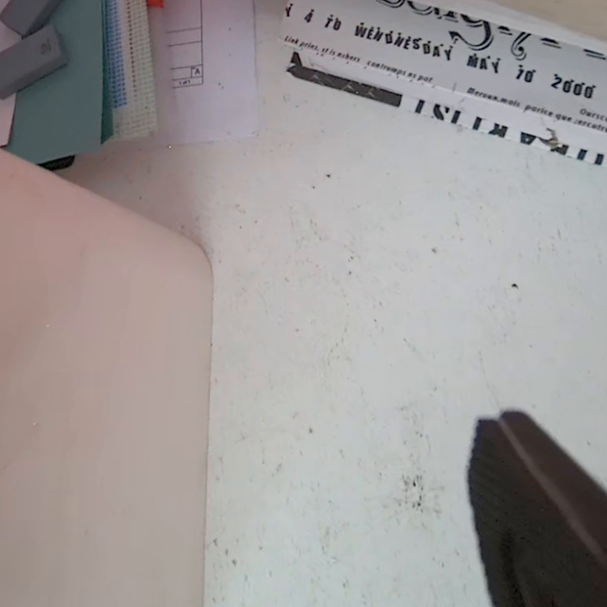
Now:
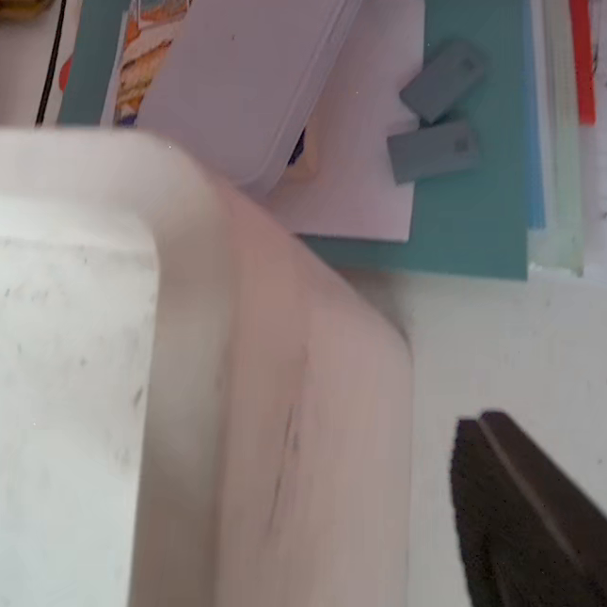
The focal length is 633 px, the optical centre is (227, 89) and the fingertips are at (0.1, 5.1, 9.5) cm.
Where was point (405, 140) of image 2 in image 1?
[0, 57]
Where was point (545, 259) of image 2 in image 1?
[126, 129]
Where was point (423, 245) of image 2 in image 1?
[22, 143]
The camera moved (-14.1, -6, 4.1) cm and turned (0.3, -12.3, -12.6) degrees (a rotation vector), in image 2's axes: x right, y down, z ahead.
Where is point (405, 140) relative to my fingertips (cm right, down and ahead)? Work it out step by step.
In image 1: (0, 57)
Lens distortion: small
With the camera's turn undone = (0, 57) rotated by (-0.3, 12.3, 12.6) degrees = (155, 30)
Parallax in x = 155 - 405 = -250 px
Pixels from centre = 155 - 227 = -72 px
Depth = (focal length · move right - pixels from centre · move ahead) / parallax = (633 · (-14.1) - (-72) · 4.1) / (-250) = (-8925.3 - (-295.2)) / (-250) = -8630.1 / (-250) = 34.5 cm
Right of the camera ≈ 9.7 cm
Down from the camera ≈ 2.6 cm
From the fingertips = (right, down, depth) - fingertips = (9.7, 2.6, 34.5) - (0.1, 5.1, 9.5) = (9.6, -2.5, 25.0) cm
Between the fingers? no
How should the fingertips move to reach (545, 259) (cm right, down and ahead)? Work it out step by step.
In image 1: (126, 129)
Lens distortion: small
With the camera's turn undone = (126, 129) rotated by (-0.3, 12.3, 12.6) degrees = (255, 124)
Parallax in x = 255 - 545 = -290 px
Pixels from centre = 255 - 227 = 28 px
Depth = (focal length · move right - pixels from centre · move ahead) / parallax = (633 · (-14.1) - 28 · 4.1) / (-290) = (-8925.3 - 114.8) / (-290) = -9040.1 / (-290) = 31.2 cm
Right of the camera ≈ 15.7 cm
Down from the camera ≈ 7.8 cm
From the fingertips = (right, down, depth) - fingertips = (15.7, 7.8, 31.2) - (0.1, 5.1, 9.5) = (15.6, 2.7, 21.7) cm
Between the fingers? no
